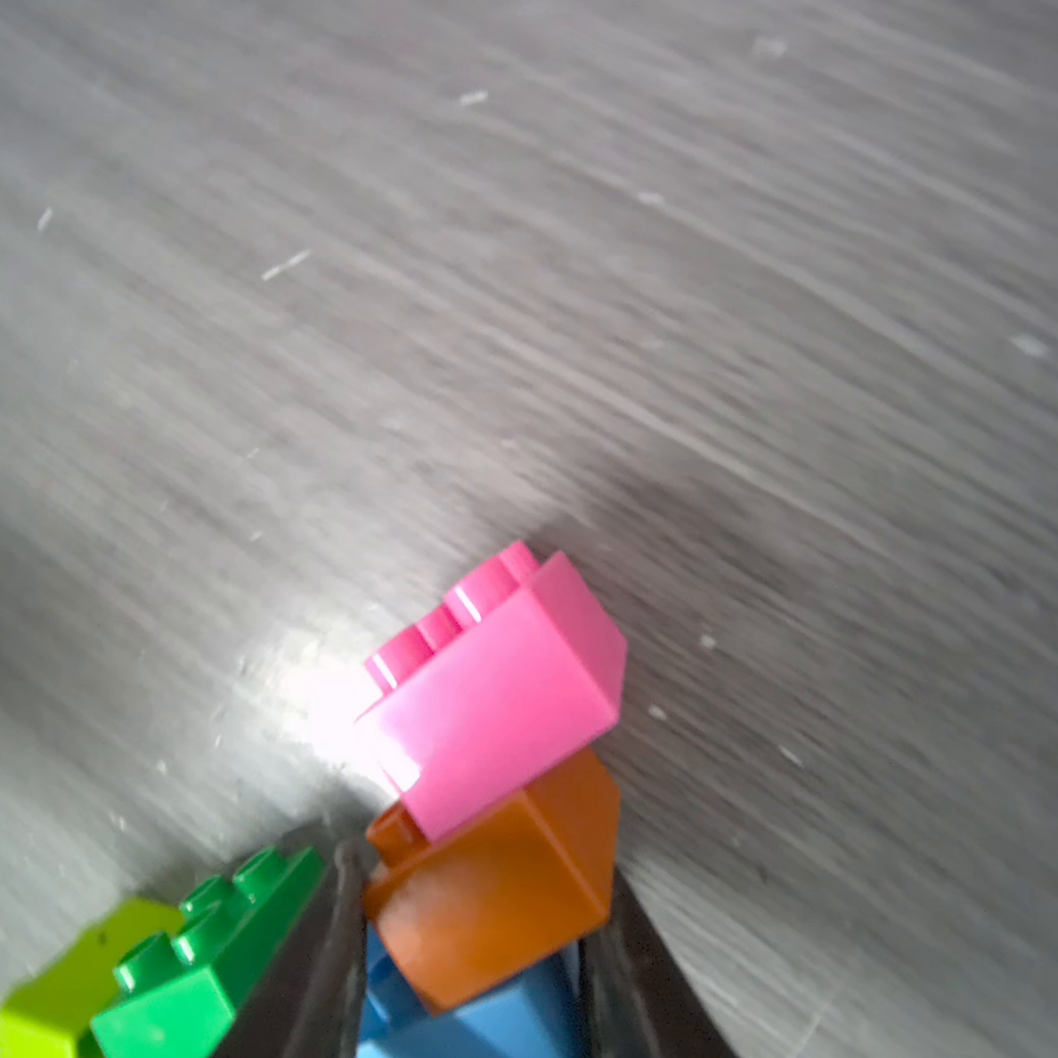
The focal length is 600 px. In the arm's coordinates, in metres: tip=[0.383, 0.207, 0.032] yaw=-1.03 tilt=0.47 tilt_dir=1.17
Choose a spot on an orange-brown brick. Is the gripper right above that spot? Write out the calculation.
Orange-brown brick: at (496, 898)
Spot straight below the gripper: (491, 880)
Error right in the image ≈ 0.005 m
Error up in the image ≈ 0.009 m (as if seen from straight overhead; perspective puts the point's pixel below the landing spot)
Image right, in the arm's axes = (cos(yaw), sin(yaw)) = (cos(-1.03), sin(-1.03)) = (0.515, -0.857)
Image up, in the arm's axes = (-sin(yaw), cos(yaw)) = (0.857, 0.515)
Move = error right × image right + error up × image up = 0.005 × (0.515, -0.857) + 0.009 × (0.857, 0.515) = (0.010, 0.000) m
Goal = tip + move = (0.383, 0.207) + (0.010, 0.000) = (0.393, 0.207) m
Distance to move = √(0.010² + 0.000²) = 0.010 m
Lined up (within 0.02 m)? 0.010 < 0.02, so yes
